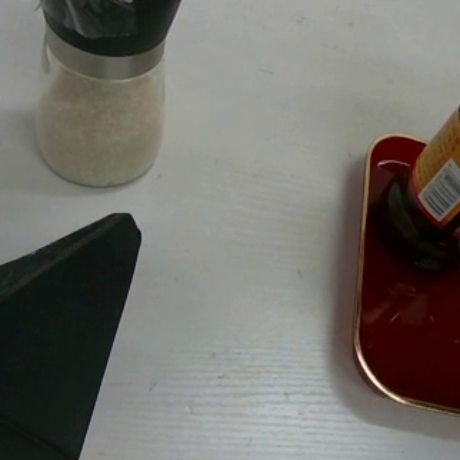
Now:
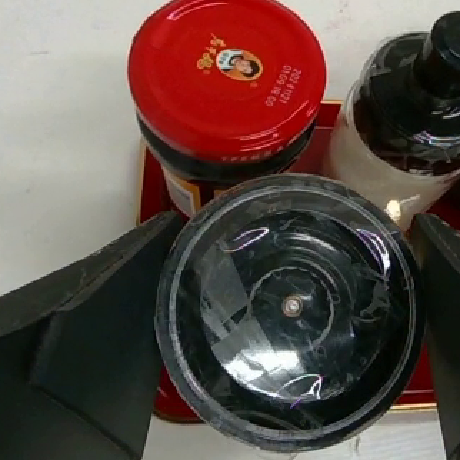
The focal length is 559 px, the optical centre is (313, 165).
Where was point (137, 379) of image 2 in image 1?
on the gripper
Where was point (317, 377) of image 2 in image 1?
moved
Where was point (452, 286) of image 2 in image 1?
on the gripper
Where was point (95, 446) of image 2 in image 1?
on the gripper
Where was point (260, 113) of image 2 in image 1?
out of view
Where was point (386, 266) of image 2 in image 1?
moved
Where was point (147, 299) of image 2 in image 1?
on the gripper
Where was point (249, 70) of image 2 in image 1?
out of view
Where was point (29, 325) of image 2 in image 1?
on the gripper
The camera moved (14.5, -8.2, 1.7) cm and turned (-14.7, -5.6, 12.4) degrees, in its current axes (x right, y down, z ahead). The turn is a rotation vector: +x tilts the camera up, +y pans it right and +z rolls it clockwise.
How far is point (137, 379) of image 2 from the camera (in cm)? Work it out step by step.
Match in image 1: it moves with the camera, so can't triangulate
Estimated depth ≈ 11.4 cm
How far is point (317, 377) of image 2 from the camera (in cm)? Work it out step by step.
Match in image 1: it moved, so can't triangulate
Estimated depth ≈ 11.5 cm
